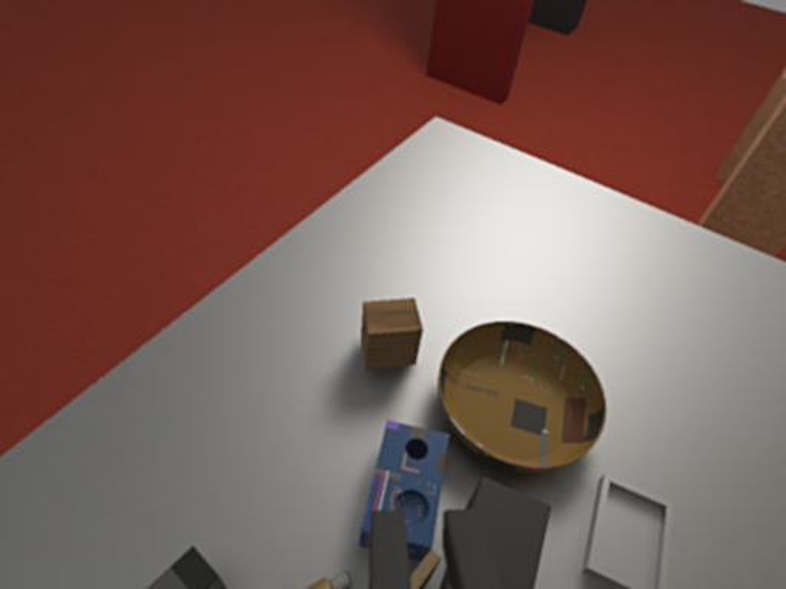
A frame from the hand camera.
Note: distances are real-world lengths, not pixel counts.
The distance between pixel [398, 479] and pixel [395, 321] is 13 centimetres.
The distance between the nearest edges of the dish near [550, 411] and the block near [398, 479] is 1 centimetre.
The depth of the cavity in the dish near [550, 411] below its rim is 3 centimetres.
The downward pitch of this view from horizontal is 48°.
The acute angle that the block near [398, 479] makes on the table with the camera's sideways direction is 78°.
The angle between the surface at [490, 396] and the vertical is 90°.
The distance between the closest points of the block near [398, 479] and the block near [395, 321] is 7 centimetres.
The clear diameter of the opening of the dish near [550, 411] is 13 centimetres.
